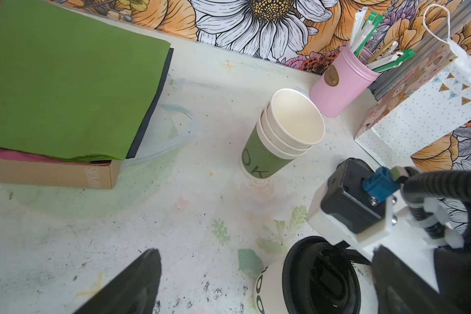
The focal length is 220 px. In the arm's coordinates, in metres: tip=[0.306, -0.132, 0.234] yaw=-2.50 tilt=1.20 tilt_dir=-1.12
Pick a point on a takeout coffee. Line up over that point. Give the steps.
Takeout coffee: at (269, 300)
Where the gripper would land: (177, 305)
Error right in the picture ≈ 0.086 m
Error up in the picture ≈ 0.002 m
Picture right, in the arm's axes = (cos(yaw), sin(yaw)) = (cos(-2.50), sin(-2.50)) = (-0.801, -0.598)
Picture up, in the arm's axes = (-sin(yaw), cos(yaw)) = (0.598, -0.801)
Move = error right · picture right + error up · picture up = 0.086 · (-0.801, -0.598) + 0.002 · (0.598, -0.801) = (-0.068, -0.053) m
Goal = tip + move = (0.306, -0.132) + (-0.068, -0.053) = (0.238, -0.185) m
Distance to move = √((-0.068)² + (-0.053)²) = 0.086 m
Already lined up (within 0.02 m)? 0.086 ≥ 0.02, so no
